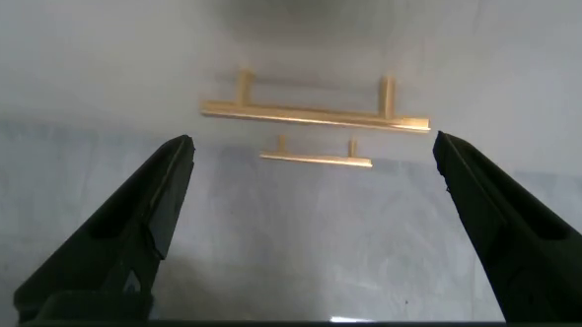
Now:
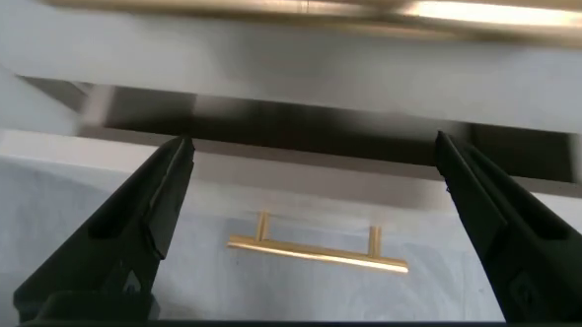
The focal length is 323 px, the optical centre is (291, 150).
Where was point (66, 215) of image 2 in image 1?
[47, 167]
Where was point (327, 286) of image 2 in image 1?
[329, 231]
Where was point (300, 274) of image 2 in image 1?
[299, 220]
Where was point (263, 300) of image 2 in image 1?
[261, 248]
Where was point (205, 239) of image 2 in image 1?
[196, 187]
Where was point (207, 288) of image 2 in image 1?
[201, 237]
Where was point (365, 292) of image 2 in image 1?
[369, 236]
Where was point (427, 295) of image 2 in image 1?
[435, 238]
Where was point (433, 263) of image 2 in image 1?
[443, 204]
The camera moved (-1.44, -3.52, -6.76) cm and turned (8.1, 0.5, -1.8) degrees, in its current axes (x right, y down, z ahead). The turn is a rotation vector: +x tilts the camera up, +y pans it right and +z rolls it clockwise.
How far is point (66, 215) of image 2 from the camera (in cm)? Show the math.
Match in image 1: (47, 167)
Lens distortion: small
With the camera's turn undone = (47, 167) rotated by (-8.1, -0.5, 1.8) degrees = (37, 206)
Parallax in x = 37 - 66 = -29 px
Pixels from centre = 37 - 291 = -254 px
Depth = (focal length * move right - pixels from centre * move ahead) / parallax = (323 * (-1.44) - (-254) * (-6.76)) / (-29) = (-465.12 - 1717.04) / (-29) = -2182.16 / (-29) = 75.2 cm
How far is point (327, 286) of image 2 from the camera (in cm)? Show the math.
Match in image 1: (329, 231)
Lens distortion: small
With the camera's turn undone = (329, 231) rotated by (-8.1, -0.5, 1.8) degrees = (324, 283)
Parallax in x = 324 - 327 = -3 px, too small to triangulate
Estimated depth ≈ 66.1 cm
